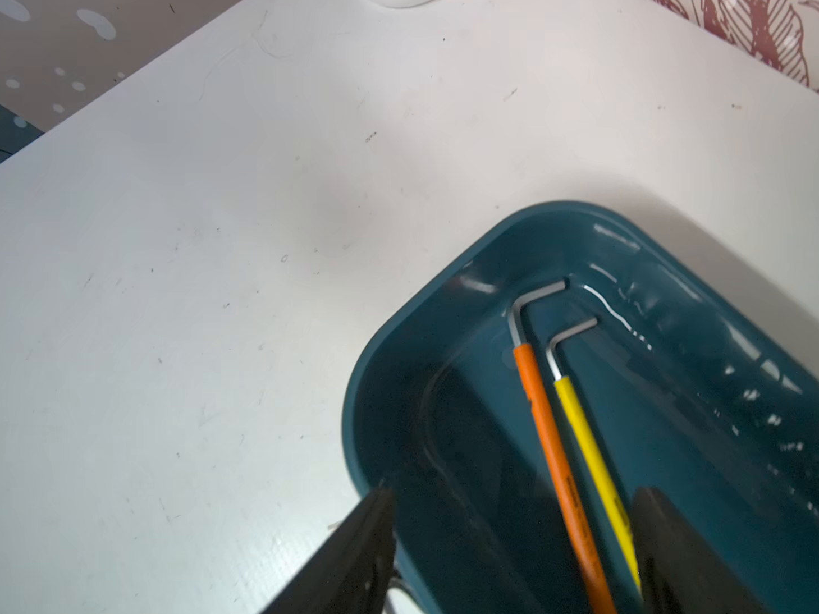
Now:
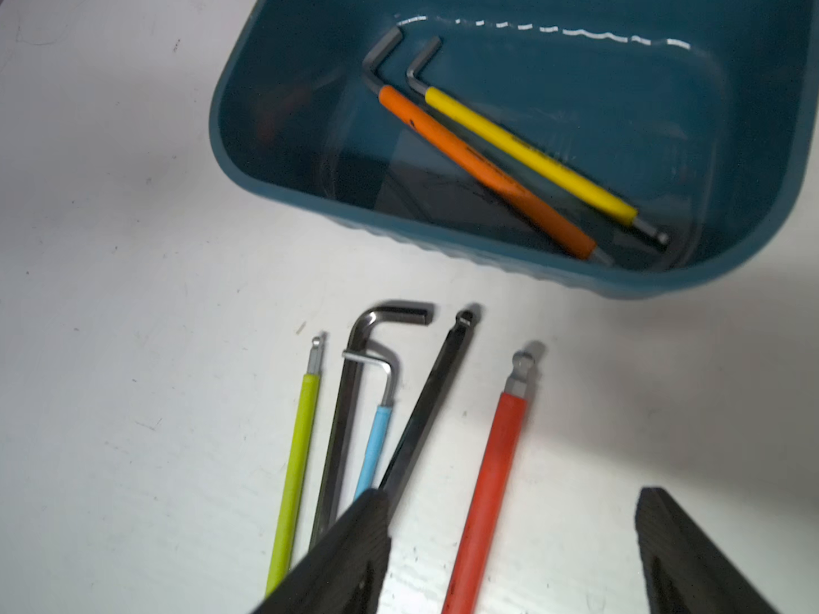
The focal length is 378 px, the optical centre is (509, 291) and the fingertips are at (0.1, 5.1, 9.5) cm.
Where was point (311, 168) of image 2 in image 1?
[420, 379]
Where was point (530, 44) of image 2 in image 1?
[682, 406]
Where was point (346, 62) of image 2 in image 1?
[505, 286]
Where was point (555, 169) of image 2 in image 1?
[638, 563]
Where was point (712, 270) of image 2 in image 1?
out of view
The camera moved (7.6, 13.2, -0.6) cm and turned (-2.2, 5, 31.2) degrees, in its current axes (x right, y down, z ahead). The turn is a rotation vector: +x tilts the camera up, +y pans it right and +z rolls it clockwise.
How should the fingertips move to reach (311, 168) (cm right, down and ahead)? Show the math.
Same point in image 1: (420, 379)
Lens distortion: small
With the camera's turn undone = (420, 379) rotated by (2.2, -5, -31.2) degrees = (443, 408)
Shift in y = 408 - 168 = 240 px
Pixels from centre = 408 - 291 = 117 px
Depth = (focal length * move down - pixels from centre * move ahead) / shift = (378 * 13.2 - 117 * (-0.6)) / 240 = (4989.6 - (-70.2)) / 240 = 5059.8 / 240 = 21.1 cm
Right of the camera ~ -11.1 cm
Down from the camera ~ -6.4 cm
Offset = (right, down, depth) - fingertips = (-11.1, -6.4, 21.1) - (0.1, 5.1, 9.5) = (-11.2, -11.5, 11.6) cm
Between the fingers? no
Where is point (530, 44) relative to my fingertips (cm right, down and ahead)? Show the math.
Same point in image 1: (682, 406)
Lens distortion: small, but non-square pixels can throw off triangulation
Depth by eye ~ 22.4 cm
Right of the camera ~ 1.2 cm
Down from the camera ~ -13.7 cm
Offset = (right, down, depth) - fingertips = (1.2, -13.7, 22.4) - (0.1, 5.1, 9.5) = (1.1, -18.8, 12.9) cm
Between the fingers? no
